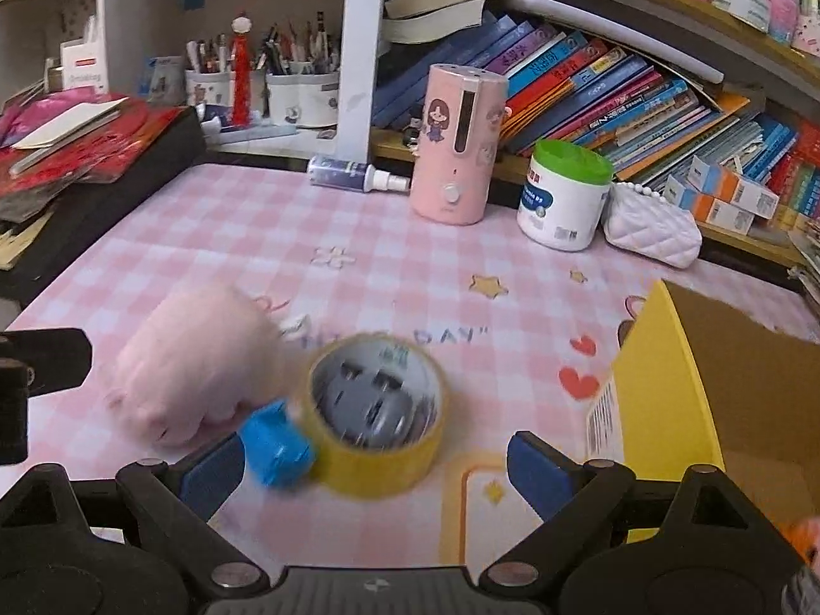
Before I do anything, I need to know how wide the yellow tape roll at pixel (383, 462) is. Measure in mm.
77

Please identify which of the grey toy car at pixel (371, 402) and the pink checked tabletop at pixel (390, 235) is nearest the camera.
grey toy car

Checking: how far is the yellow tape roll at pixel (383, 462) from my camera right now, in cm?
23.0

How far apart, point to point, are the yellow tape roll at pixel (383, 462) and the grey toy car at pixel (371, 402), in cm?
3.2

